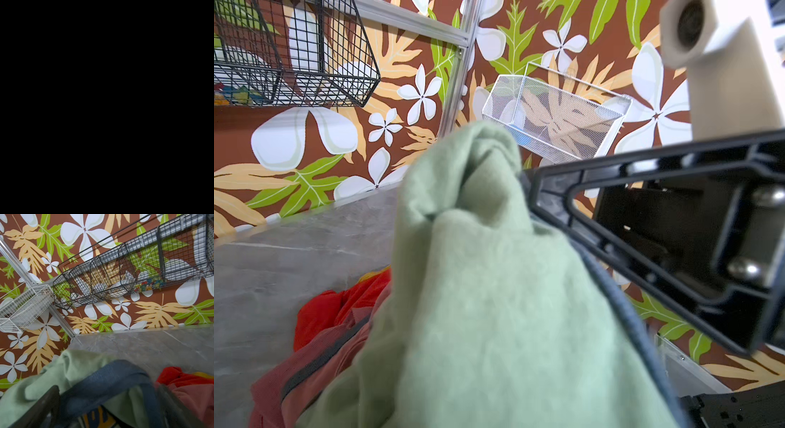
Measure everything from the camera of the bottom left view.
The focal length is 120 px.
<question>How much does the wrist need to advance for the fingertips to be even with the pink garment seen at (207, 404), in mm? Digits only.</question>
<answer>83</answer>
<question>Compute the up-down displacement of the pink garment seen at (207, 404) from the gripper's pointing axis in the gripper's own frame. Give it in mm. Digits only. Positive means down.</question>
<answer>157</answer>
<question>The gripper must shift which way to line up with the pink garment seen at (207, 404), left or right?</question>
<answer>right</answer>
